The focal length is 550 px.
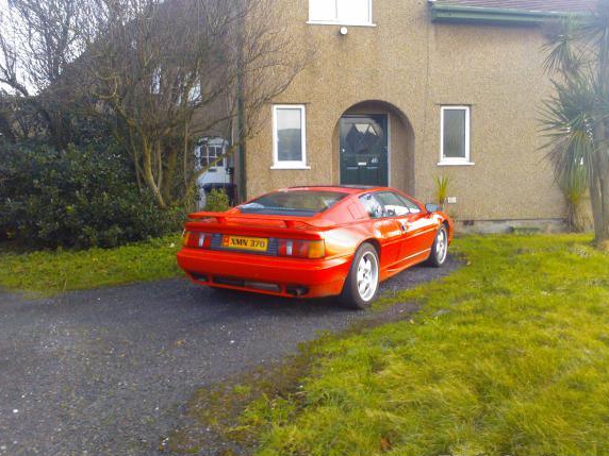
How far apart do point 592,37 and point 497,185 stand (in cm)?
463

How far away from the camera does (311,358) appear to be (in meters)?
4.09

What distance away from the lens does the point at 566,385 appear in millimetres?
3086

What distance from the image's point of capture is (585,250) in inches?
299

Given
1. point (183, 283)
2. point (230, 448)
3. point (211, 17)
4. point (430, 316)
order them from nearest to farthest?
1. point (230, 448)
2. point (430, 316)
3. point (183, 283)
4. point (211, 17)

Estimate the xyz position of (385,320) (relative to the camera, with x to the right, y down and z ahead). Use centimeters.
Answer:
(75, 85, 506)

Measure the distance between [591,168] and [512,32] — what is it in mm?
5398

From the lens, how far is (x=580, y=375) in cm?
317

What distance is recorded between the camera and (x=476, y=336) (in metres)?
4.08

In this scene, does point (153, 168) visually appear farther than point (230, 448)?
Yes

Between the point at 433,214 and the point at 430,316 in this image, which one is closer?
the point at 430,316

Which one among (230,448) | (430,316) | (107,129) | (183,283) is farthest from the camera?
(107,129)

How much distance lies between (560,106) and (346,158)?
4.90 meters

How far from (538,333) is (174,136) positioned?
724cm

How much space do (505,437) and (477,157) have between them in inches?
399

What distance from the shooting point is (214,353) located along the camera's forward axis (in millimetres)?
4253

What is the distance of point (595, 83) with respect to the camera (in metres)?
7.96

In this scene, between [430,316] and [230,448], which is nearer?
[230,448]

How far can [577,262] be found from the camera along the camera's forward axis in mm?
6962

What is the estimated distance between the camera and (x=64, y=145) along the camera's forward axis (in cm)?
976

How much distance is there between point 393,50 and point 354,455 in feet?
33.5

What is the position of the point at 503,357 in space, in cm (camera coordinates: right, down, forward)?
(129, 85, 358)

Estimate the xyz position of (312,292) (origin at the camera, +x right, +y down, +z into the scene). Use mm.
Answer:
(73, 596, 5023)
